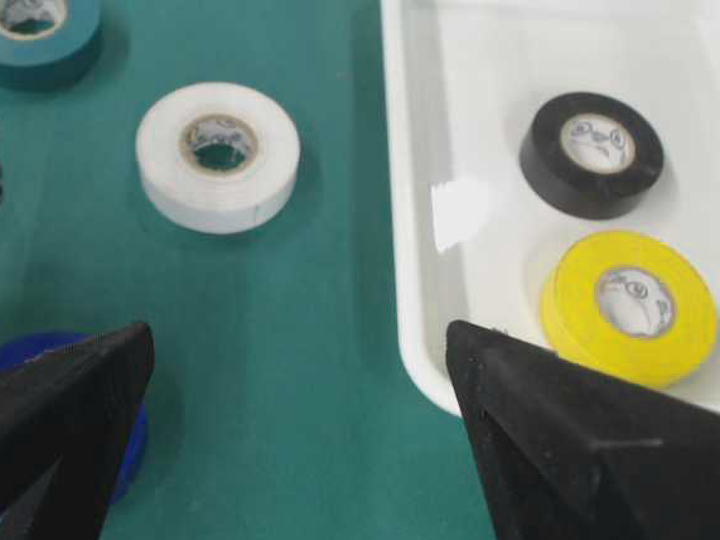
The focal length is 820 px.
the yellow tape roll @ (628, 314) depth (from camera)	36.7 centimetres
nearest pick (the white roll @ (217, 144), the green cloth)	the green cloth
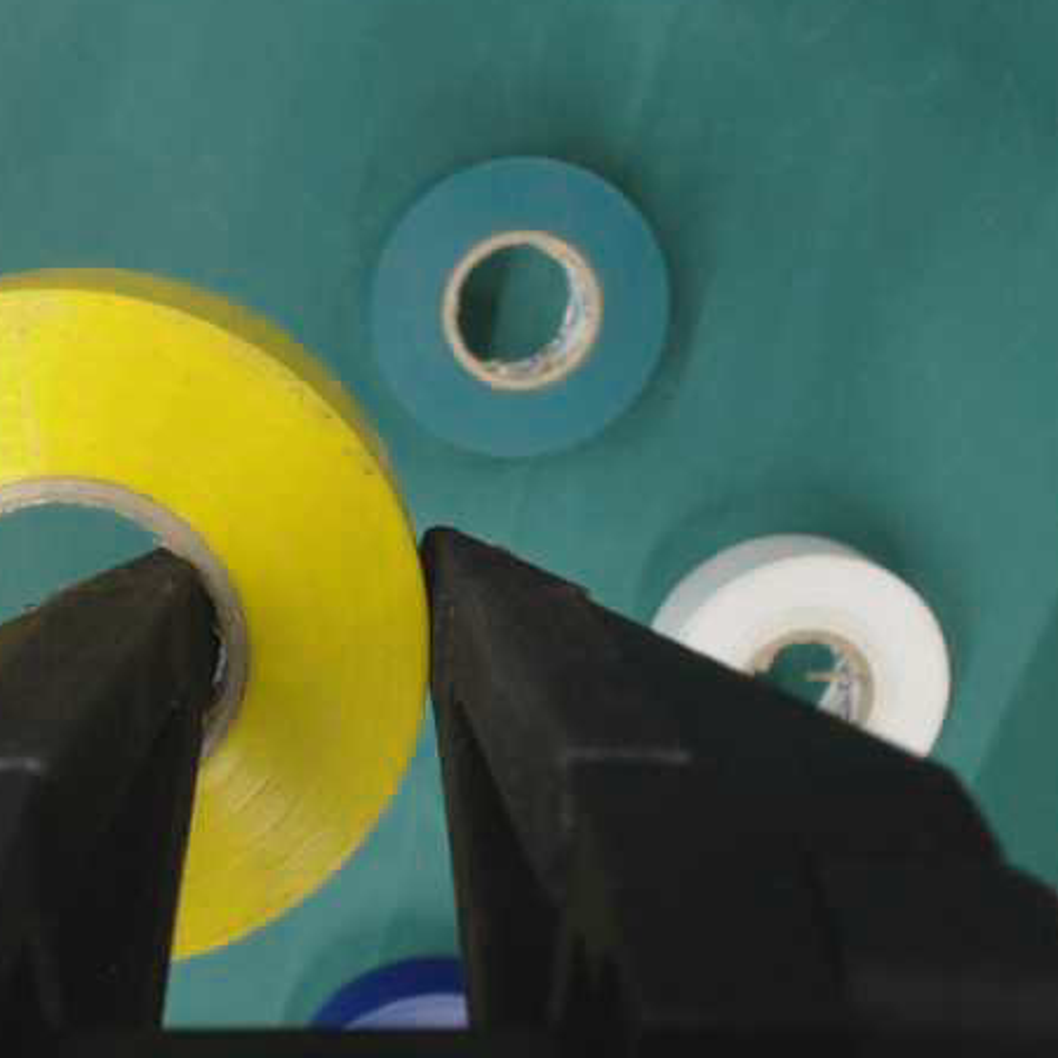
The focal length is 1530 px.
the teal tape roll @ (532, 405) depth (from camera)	35.9 centimetres
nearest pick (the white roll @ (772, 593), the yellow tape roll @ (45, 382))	the yellow tape roll
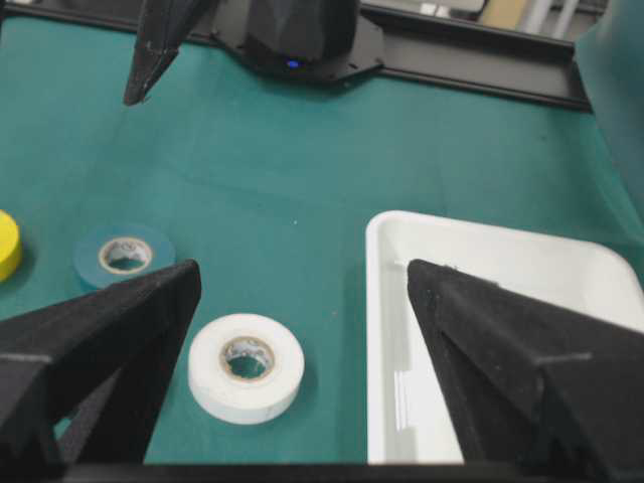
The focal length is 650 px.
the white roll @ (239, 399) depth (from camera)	40.1 centimetres
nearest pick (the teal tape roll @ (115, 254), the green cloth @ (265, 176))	the teal tape roll
